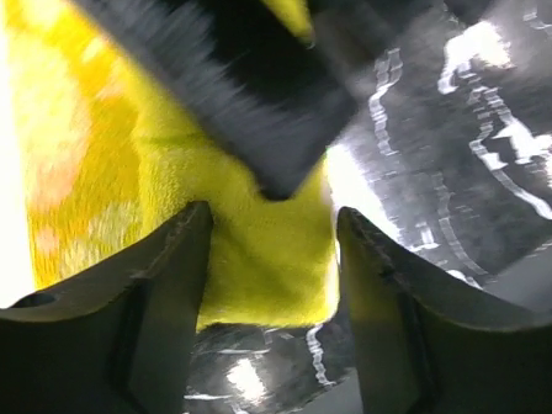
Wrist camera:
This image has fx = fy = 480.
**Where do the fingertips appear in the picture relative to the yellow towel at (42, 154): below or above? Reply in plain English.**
In the picture, the fingertips are below the yellow towel at (42, 154).

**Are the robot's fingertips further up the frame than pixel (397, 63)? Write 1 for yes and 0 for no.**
0.

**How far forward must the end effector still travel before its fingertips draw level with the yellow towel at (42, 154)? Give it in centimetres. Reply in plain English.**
Ignoring sideways offset, the yellow towel at (42, 154) is ahead of the fingertips along the approach axis by 1.6 centimetres.

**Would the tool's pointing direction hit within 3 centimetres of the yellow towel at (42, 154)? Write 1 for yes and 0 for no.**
0

